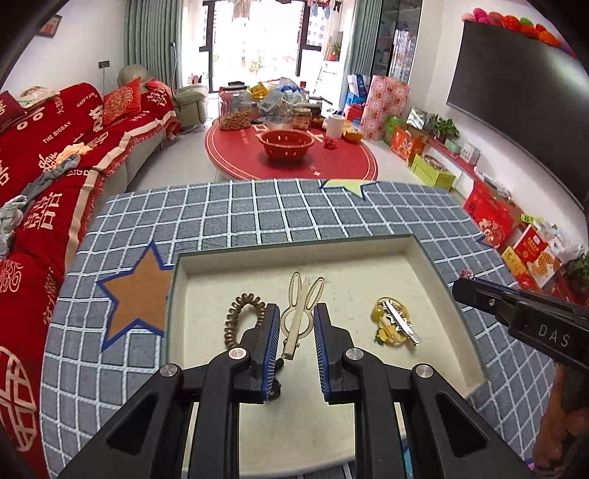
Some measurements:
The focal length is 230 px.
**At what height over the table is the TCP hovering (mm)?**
About 88 millimeters

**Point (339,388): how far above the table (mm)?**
About 132 millimeters

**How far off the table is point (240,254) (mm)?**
About 27 millimeters

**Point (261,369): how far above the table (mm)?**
About 129 millimeters

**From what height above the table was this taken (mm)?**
About 207 millimeters

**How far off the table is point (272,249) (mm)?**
About 29 millimeters

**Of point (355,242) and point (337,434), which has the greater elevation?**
Point (355,242)

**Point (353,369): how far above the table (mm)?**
About 131 millimeters

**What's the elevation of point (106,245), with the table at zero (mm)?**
About 0 millimeters

